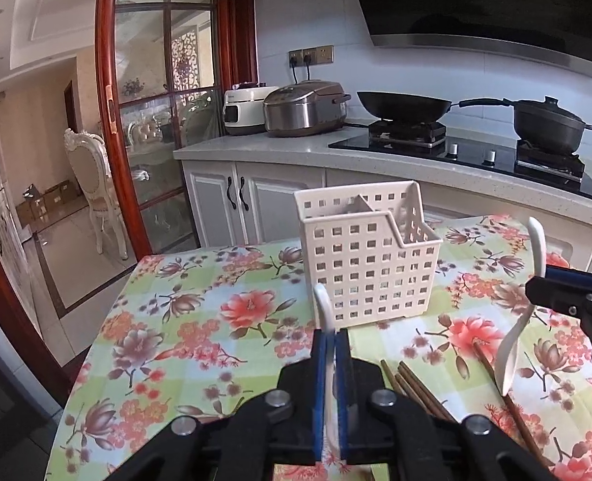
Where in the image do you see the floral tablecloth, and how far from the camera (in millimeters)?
(195, 335), 359 millimeters

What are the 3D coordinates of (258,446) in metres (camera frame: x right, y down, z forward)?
(-0.011, 0.049, 0.060)

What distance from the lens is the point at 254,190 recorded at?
105.4cm

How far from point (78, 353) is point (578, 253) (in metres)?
2.113

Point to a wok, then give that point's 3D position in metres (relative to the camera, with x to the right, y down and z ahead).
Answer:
(406,106), at (0.307, -0.393, 0.775)

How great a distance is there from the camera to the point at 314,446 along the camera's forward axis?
64mm

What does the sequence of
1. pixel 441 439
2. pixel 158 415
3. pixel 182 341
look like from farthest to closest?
1. pixel 182 341
2. pixel 158 415
3. pixel 441 439

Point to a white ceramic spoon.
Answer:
[320, 298]

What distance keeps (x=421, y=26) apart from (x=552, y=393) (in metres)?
1.148

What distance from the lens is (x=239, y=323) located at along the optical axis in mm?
372

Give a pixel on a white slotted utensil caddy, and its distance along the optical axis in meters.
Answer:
(367, 266), 0.301 meters

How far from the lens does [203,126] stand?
1.549 m

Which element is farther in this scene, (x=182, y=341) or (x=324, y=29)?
(x=324, y=29)

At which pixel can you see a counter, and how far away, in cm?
(283, 148), 92.0 cm

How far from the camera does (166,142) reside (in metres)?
1.373

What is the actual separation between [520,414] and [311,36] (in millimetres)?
1570

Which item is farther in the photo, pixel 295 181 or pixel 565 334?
pixel 295 181

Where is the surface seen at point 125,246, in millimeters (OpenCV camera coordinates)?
(-1389, 25, 2179)

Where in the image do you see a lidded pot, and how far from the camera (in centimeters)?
(549, 126), 54.5 centimeters

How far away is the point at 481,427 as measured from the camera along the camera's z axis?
0.057 m

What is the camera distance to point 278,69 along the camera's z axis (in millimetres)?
1429

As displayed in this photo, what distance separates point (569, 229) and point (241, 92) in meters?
1.318

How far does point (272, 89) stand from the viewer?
1264 mm
